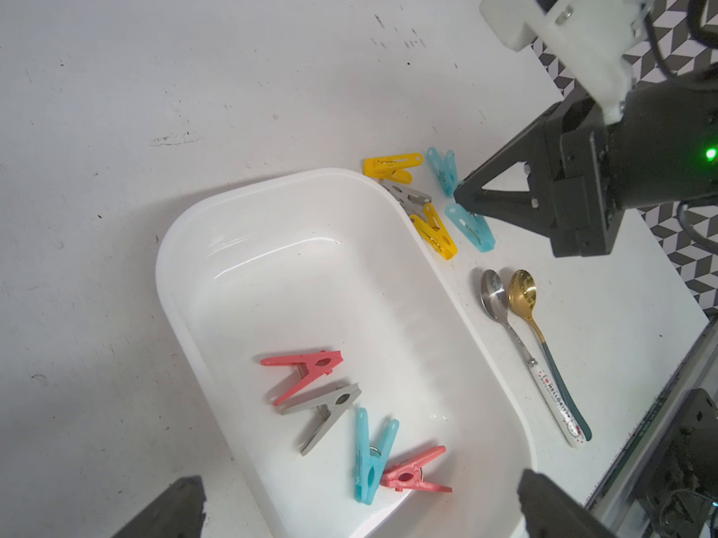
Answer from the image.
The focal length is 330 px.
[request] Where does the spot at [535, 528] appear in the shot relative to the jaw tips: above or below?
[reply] Below.
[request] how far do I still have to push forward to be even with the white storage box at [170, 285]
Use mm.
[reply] 105 mm.
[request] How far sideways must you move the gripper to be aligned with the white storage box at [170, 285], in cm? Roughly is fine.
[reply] Left 10 cm.
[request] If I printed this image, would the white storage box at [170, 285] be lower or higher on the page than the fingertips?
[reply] Higher.
